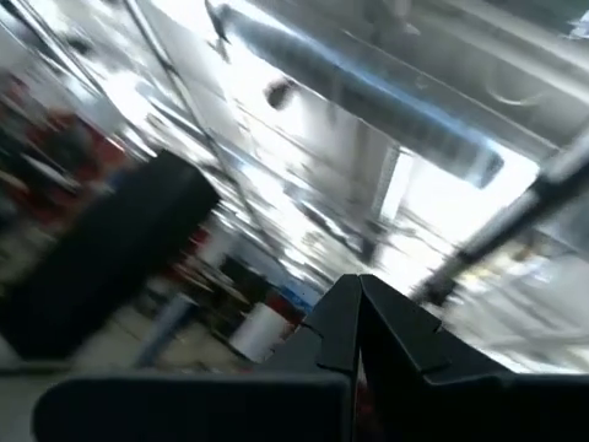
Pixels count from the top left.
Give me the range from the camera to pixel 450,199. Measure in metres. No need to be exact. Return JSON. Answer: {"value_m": 2.85}
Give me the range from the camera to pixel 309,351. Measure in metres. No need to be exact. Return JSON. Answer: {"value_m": 0.06}
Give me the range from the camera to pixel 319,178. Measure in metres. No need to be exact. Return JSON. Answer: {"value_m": 3.66}
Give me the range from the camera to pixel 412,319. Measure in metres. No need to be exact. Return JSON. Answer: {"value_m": 0.07}
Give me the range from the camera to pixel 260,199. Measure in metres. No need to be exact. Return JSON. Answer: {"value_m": 4.60}
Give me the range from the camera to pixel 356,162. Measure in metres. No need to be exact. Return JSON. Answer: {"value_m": 3.18}
